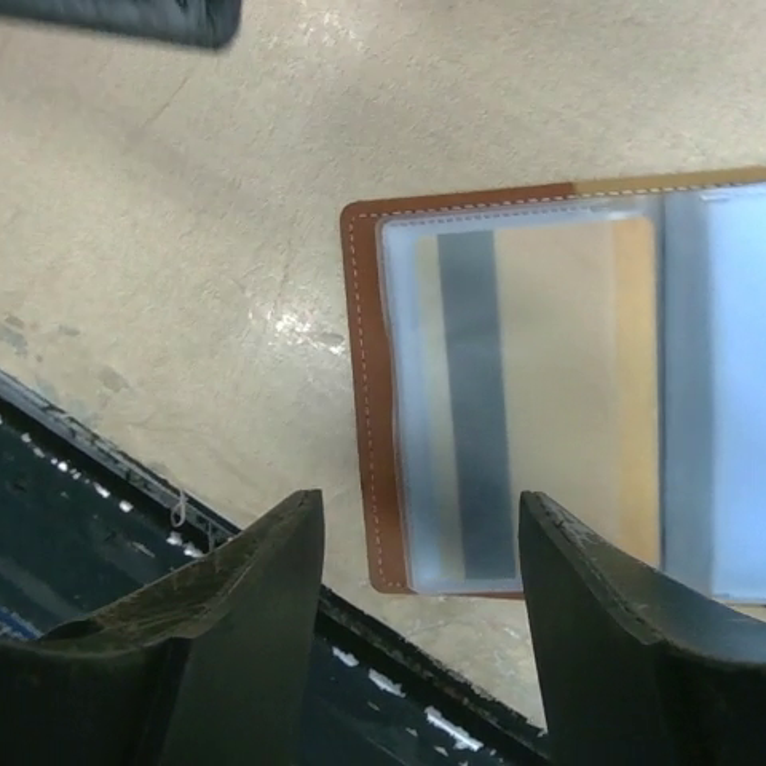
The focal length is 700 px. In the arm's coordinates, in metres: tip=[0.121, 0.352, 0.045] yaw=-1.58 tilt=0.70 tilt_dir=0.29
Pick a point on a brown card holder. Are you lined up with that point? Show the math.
Brown card holder: at (379, 511)
Spot straight below the gripper: (452, 474)
Offset right in the image ≈ -0.021 m
Offset up in the image ≈ -0.012 m
Image right, in the arm's axes = (cos(yaw), sin(yaw)) = (cos(-1.58), sin(-1.58)) = (-0.009, -1.000)
Image up, in the arm's axes = (-sin(yaw), cos(yaw)) = (1.000, -0.009)
Move = offset right · image right + offset up · image up = -0.021 · (-0.009, -1.000) + (-0.012) · (1.000, -0.009) = (-0.012, 0.021) m
Goal = tip + move = (0.121, 0.352) + (-0.012, 0.021) = (0.109, 0.373) m
Distance to move = √((-0.012)² + 0.021²) = 0.024 m
Lined up (within 0.02 m)? 0.024 ≥ 0.02, so no
